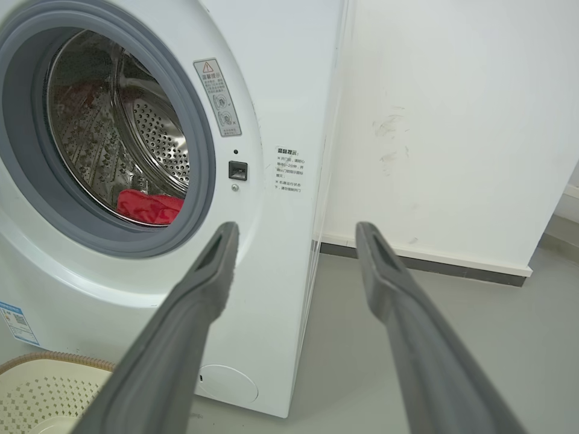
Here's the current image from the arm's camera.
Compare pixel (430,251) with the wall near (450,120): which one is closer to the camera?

the wall near (450,120)

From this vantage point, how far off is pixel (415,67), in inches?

about 30.3 in

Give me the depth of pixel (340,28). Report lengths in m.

about 0.256 m

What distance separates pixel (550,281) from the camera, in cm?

about 100.1 cm

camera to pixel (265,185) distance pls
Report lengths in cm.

about 33.5 cm

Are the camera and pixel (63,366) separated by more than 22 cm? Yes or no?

yes

